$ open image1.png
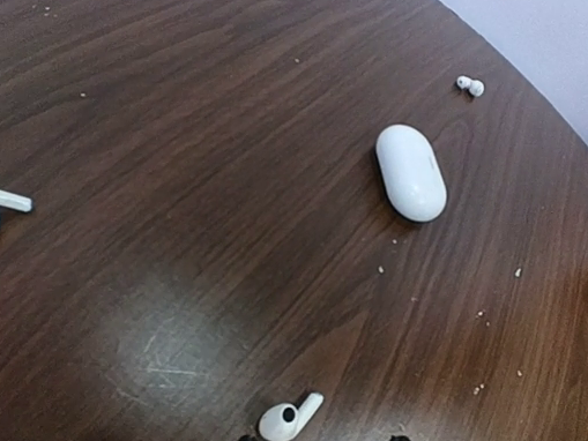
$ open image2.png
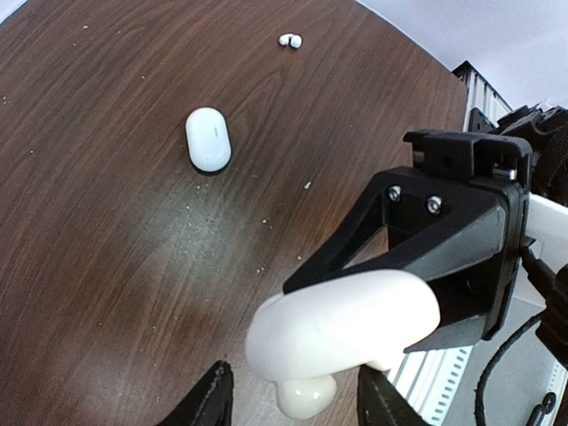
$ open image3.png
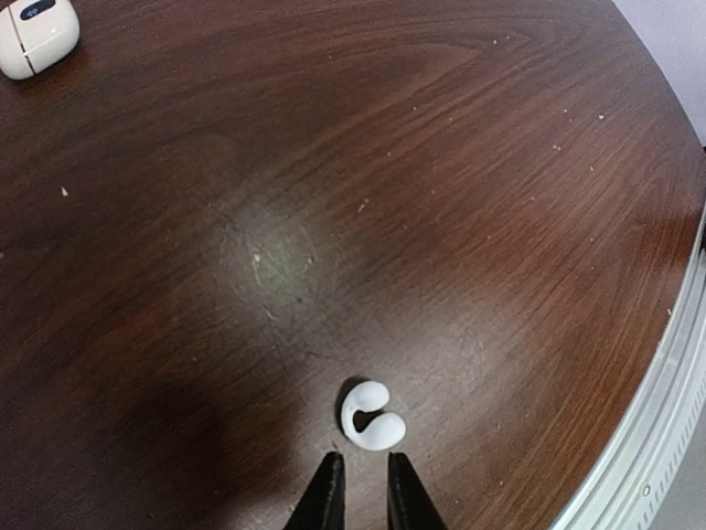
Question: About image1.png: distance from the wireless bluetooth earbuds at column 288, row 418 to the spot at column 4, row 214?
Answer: 15.5 centimetres

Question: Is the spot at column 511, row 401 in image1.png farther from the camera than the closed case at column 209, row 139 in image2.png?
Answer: No

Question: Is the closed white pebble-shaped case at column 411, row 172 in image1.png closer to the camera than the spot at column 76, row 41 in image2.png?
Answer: Yes

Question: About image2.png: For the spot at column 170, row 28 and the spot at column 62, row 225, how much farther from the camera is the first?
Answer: 7.2 centimetres

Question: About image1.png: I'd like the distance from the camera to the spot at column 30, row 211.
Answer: 15.1 centimetres

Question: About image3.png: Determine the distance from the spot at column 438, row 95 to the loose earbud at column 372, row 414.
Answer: 17.1 centimetres

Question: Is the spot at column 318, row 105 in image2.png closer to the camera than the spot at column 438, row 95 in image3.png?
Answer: No

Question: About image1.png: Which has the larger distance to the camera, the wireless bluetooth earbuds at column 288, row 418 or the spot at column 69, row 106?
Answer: The spot at column 69, row 106

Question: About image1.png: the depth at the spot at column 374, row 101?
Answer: 27.8 centimetres

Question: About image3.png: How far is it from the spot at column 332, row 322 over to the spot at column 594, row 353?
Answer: 17.2 centimetres

